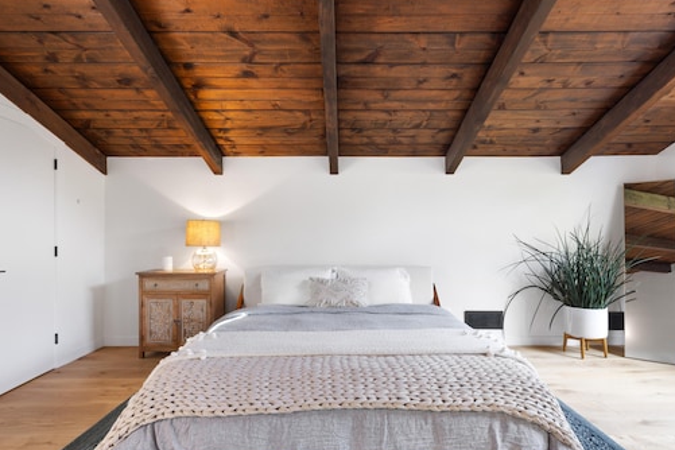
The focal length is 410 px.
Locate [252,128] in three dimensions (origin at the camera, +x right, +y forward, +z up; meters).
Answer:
(-0.75, 3.69, 0.86)

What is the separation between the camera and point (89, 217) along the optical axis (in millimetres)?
3943

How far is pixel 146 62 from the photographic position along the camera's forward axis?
2.67 m

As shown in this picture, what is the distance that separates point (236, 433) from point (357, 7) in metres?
2.37

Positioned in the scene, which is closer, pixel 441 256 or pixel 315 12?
pixel 315 12

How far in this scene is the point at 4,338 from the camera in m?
2.95

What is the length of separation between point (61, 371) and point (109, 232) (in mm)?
1366

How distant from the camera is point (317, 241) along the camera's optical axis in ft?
13.5

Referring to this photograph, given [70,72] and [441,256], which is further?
[441,256]

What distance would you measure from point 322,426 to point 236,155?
10.1 feet

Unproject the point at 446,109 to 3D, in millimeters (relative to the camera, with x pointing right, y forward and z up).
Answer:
(906, 3392, 950)

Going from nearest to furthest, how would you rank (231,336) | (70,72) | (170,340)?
1. (231,336)
2. (70,72)
3. (170,340)

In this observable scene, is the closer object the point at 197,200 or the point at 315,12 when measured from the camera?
the point at 315,12

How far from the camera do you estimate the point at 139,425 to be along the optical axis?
160 centimetres

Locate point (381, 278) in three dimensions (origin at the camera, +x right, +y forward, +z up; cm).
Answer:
(40, 361, -48)

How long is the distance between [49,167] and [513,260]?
4298mm

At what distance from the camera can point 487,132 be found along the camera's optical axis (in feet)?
12.2

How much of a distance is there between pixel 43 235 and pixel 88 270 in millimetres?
639

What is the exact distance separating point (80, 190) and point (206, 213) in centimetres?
112

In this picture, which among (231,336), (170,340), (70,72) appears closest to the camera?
(231,336)

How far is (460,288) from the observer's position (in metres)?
4.08

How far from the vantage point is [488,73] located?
2.92 metres

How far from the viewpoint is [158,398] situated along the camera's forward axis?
65.8 inches
